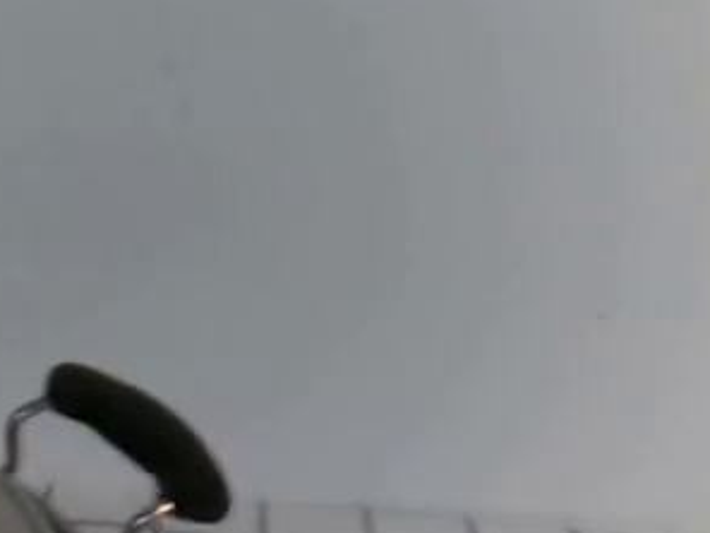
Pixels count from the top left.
> What depth does the camera see the point at (94, 111) at? Report lengths in centimeters. Tell me briefly.
Roughly 54.6 cm from the viewpoint.
> What depth does the camera see the point at (704, 380) at? Report lengths in centimeters. Tell me briefly.
Roughly 64.4 cm from the viewpoint.
> What depth does the camera see the point at (265, 243) at? Report lengths in centimeters. Tell me briefly.
Roughly 58.3 cm from the viewpoint.
> What depth does the camera see the point at (420, 286) at? Report lengths in centimeters. Tell me briefly.
Roughly 60.1 cm from the viewpoint.
